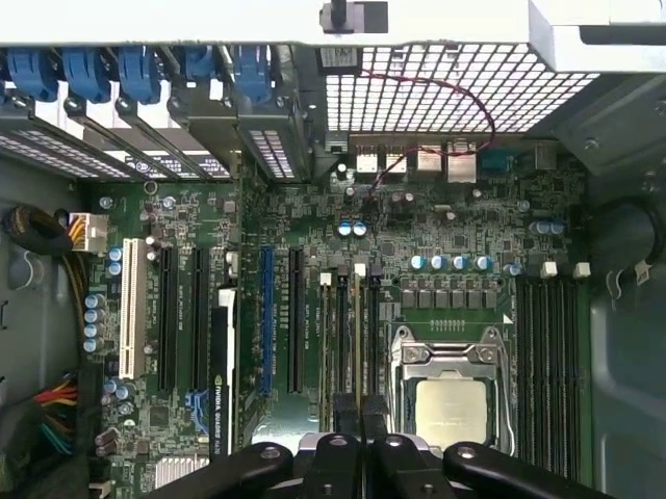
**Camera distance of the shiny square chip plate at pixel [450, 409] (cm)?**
Approx. 25 cm

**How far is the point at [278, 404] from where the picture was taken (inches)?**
Approx. 10 in

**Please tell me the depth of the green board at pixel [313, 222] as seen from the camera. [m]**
Approx. 0.27 m

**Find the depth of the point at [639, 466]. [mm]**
Approx. 222 mm

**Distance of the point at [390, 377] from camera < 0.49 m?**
Yes

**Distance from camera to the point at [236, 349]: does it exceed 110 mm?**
Yes

